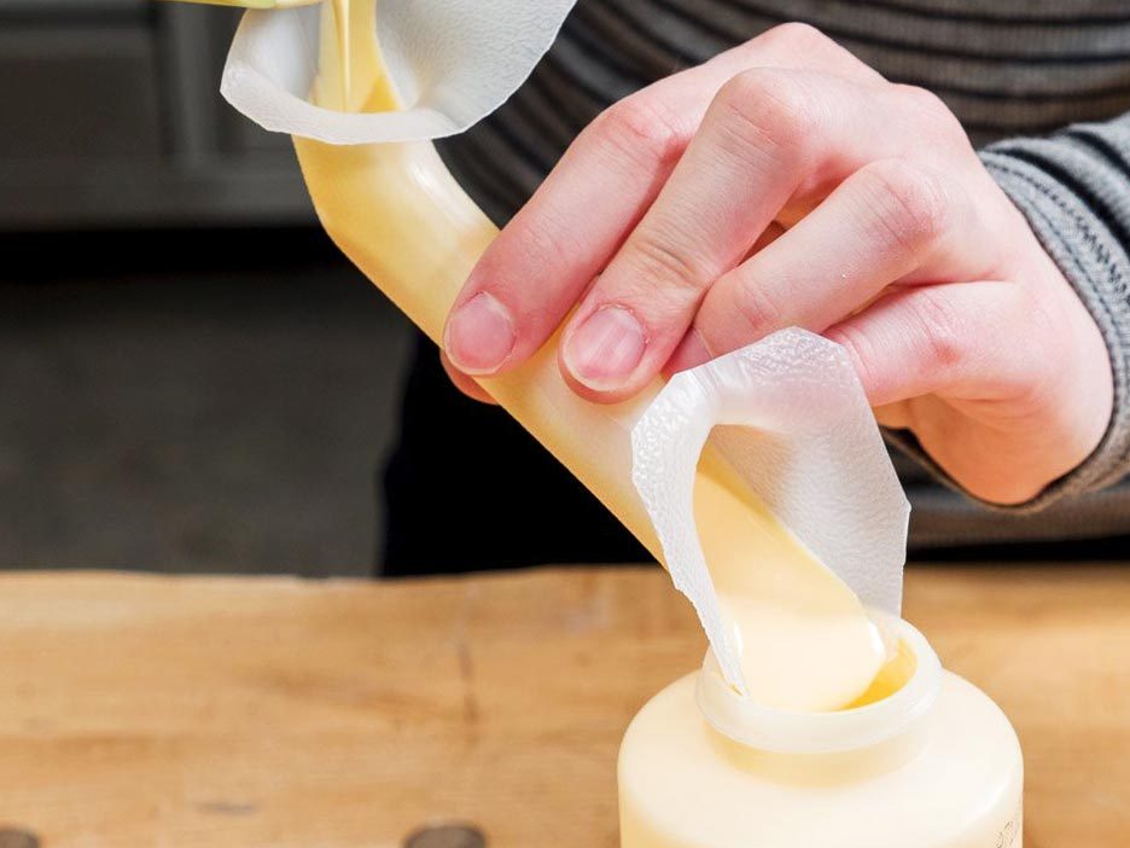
Compared with the point at (539, 586), is the bottle opening closer to the camera? Answer: yep
The point at (842, 761): more than 100 cm from the lens or not? Answer: nope
Please report the distance between the lens and the point at (367, 214). Answer: 50.4 cm from the camera.
The point at (389, 76) is less than 93 cm from camera, true? Answer: yep
how far is it the point at (389, 76) to the point at (539, 586) Answer: It comes to 17.8 cm.
Distance between the point at (367, 214) and the bottle opening near (842, 725) please Answer: About 12.3 cm.
